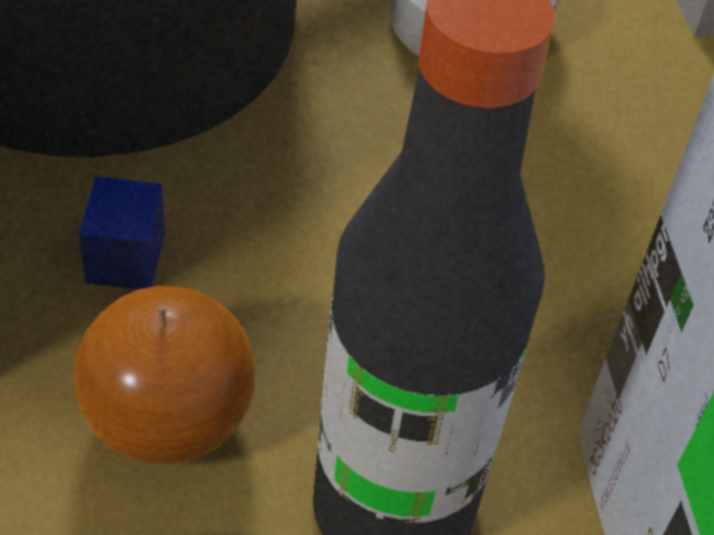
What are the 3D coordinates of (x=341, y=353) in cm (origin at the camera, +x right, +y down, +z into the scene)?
(-0.4, 2.5, 38.7)

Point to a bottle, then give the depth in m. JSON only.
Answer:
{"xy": [436, 289], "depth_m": 0.348}

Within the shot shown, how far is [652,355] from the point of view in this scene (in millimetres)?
421

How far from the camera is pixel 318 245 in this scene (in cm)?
55.7

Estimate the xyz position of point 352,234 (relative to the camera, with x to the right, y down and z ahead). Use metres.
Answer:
(-0.001, -0.009, 0.367)

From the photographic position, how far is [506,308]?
35.7cm

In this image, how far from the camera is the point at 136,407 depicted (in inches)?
17.52

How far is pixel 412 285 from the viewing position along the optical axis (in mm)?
349

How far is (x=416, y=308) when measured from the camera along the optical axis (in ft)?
1.154

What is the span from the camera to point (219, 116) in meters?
0.594

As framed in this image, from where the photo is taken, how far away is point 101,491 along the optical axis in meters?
0.477

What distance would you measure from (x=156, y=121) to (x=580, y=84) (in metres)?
0.205

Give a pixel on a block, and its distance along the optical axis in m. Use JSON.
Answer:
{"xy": [123, 233], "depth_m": 0.514}
